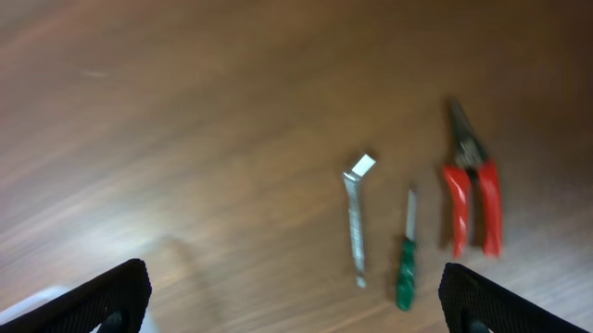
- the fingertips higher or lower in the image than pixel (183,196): lower
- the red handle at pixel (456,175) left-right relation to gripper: right
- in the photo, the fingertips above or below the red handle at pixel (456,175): below
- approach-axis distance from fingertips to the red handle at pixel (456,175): 21.1 centimeters
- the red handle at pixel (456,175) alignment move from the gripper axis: 16.9 centimeters to the right and 6.9 centimeters down
